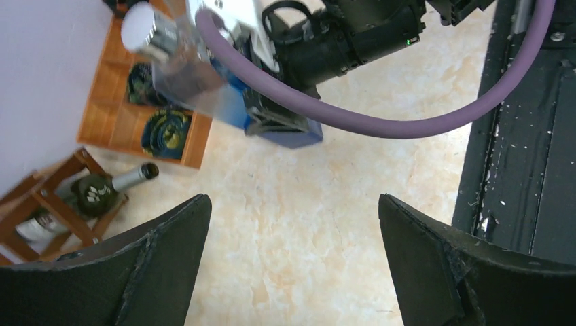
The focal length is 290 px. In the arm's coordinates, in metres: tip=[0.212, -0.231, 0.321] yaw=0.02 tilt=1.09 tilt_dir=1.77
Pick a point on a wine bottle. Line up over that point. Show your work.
Wine bottle: at (95, 195)
Where the gripper would land: (361, 214)
Gap right in the picture ≈ -0.401 m
Gap up in the picture ≈ 0.031 m
Picture right, in the arm's axes = (cos(yaw), sin(yaw)) = (cos(0.02), sin(0.02)) = (1.000, 0.020)
Picture up, in the arm's axes = (-sin(yaw), cos(yaw)) = (-0.020, 1.000)
Move = gap right * picture right + gap up * picture up = -0.401 * (1.000, 0.020) + 0.031 * (-0.020, 1.000) = (-0.402, 0.023) m
Target = tip + move = (0.212, -0.231) + (-0.402, 0.023) = (-0.190, -0.208) m
Distance to move = sqrt((-0.402)^2 + 0.023^2) = 0.403 m
Lined up before the move (within 0.02 m)? 0.403 >= 0.02, so no
